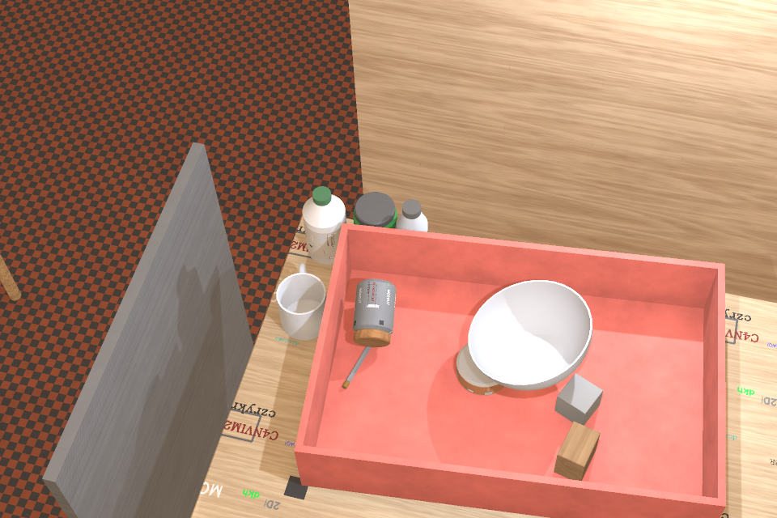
Using depth, how far is the pencil at pixel (356, 367) from the bowl at pixel (531, 334)?
=> Estimated: 0.9 feet.
Is the separation between the block at pixel (579, 400) and the camera under 10 feet? (yes/no)
=> yes
Measure the straight-line distance from the block at pixel (579, 400) to the mug at pixel (301, 304).
=> Estimated: 1.6 feet.
Let me know the depth of pixel (645, 354).
=> I'd estimate 6.3 feet.
What depth does the camera see the pencil at pixel (356, 367) at?
=> Estimated at 6.2 feet.
